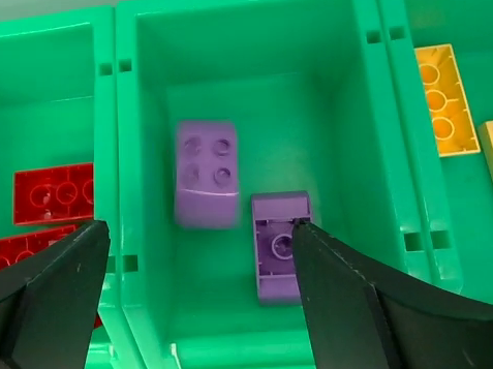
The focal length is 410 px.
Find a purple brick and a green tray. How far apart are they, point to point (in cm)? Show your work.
Purple brick: at (207, 148), depth ≈ 21.6 cm
Green tray: at (282, 60), depth ≈ 23.2 cm
Difference across the image ≈ 6.7 cm
Depth difference = 23.2 - 21.6 = 1.6 cm
Total distance = sqrt(difference across the image^2 + depth difference^2) = sqrt(6.7^2 + 1.6^2) = 6.9 cm
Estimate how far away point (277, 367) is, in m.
0.19
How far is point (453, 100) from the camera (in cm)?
21.7
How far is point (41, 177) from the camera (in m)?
0.23
